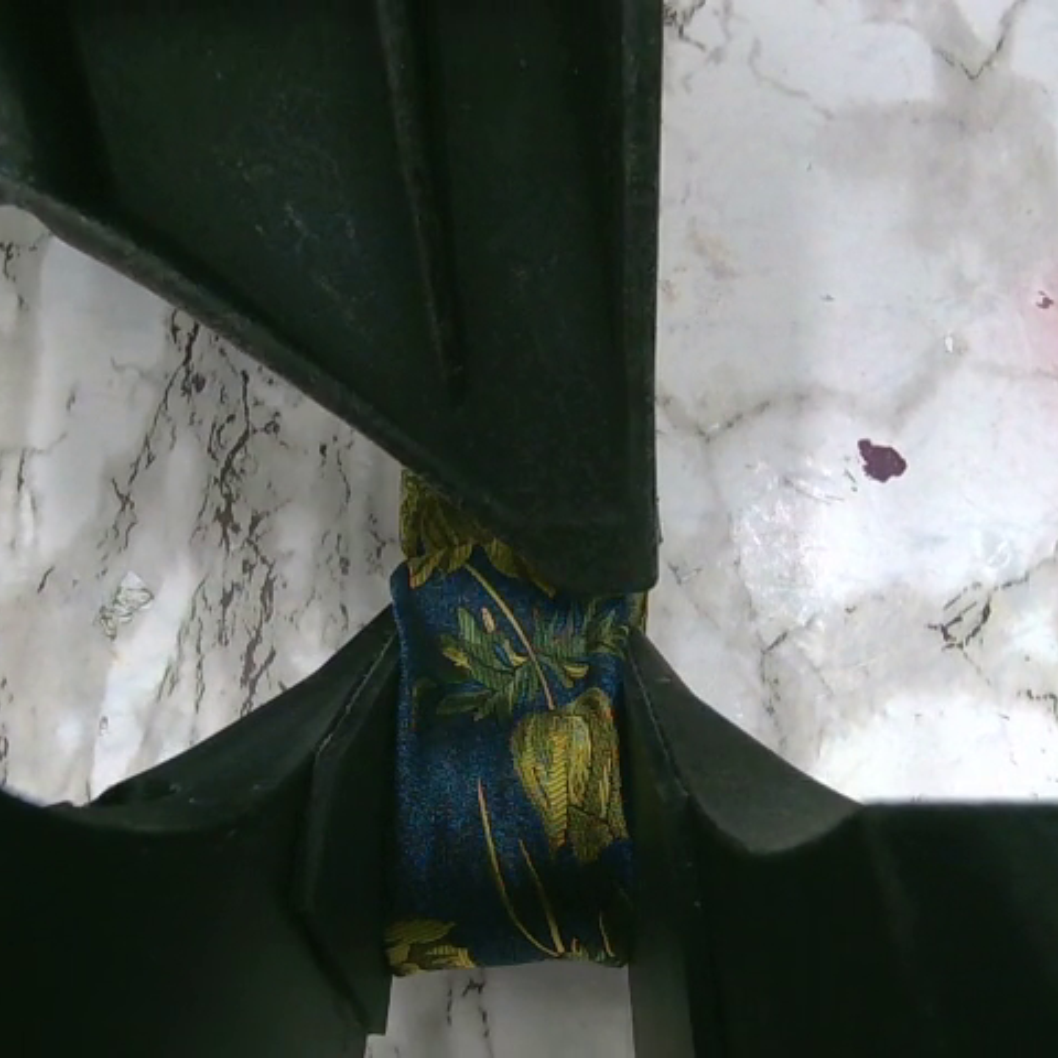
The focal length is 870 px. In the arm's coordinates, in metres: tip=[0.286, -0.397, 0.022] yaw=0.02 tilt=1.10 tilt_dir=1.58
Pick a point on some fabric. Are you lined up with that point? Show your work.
Fabric: pixel (512, 821)
Spot straight below the gripper: (517, 648)
Error right in the image ~ 0.000 m
Error up in the image ~ -0.026 m
Image right, in the arm's axes = (cos(yaw), sin(yaw)) = (cos(0.02), sin(0.02)) = (1.000, 0.020)
Image up, in the arm's axes = (-sin(yaw), cos(yaw)) = (-0.020, 1.000)
Move = error right * image right + error up * image up = 0.000 * (1.000, 0.020) + (-0.026) * (-0.020, 1.000) = (0.001, -0.026) m
Goal = tip + move = (0.286, -0.397) + (0.001, -0.026) = (0.287, -0.423) m
Distance to move = sqrt(0.001**2 + (-0.026)**2) = 0.026 m
Lined up (within 0.02 m)? 0.026 >= 0.02, so no
